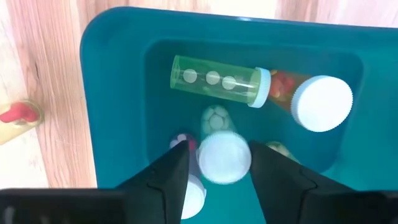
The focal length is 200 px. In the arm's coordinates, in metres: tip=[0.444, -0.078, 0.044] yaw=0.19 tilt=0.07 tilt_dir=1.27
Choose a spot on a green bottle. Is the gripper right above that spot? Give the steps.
Green bottle: pixel (217, 81)
Going straight down, the gripper lands at: (220, 147)
Offset right in the image ~ 0.002 m
Offset up in the image ~ 0.030 m
Image right, in the arm's axes = (cos(yaw), sin(yaw)) = (cos(0.19), sin(0.19)) = (0.982, 0.189)
Image up, in the arm's axes = (-sin(yaw), cos(yaw)) = (-0.189, 0.982)
Move = offset right * image right + offset up * image up = 0.002 * (0.982, 0.189) + 0.030 * (-0.189, 0.982) = (-0.004, 0.030) m
New position = tip + move = (0.444, -0.078) + (-0.004, 0.030) = (0.440, -0.048) m
Distance to move = sqrt((-0.004)**2 + 0.030**2) = 0.030 m
Lined up (within 0.02 m)? 0.030 >= 0.02, so no
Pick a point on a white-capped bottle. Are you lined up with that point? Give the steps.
White-capped bottle: pixel (223, 156)
Going straight down, the gripper lands at: (220, 147)
Offset right in the image ~ -0.001 m
Offset up in the image ~ 0.001 m
Image right, in the arm's axes = (cos(yaw), sin(yaw)) = (cos(0.19), sin(0.19)) = (0.982, 0.189)
Image up, in the arm's axes = (-sin(yaw), cos(yaw)) = (-0.189, 0.982)
Move = offset right * image right + offset up * image up = -0.001 * (0.982, 0.189) + 0.001 * (-0.189, 0.982) = (-0.001, 0.001) m
New position = tip + move = (0.444, -0.078) + (-0.001, 0.001) = (0.443, -0.077) m
Distance to move = sqrt((-0.001)**2 + 0.001**2) = 0.001 m
Lined up (within 0.02 m)? 0.001 < 0.02, so yes
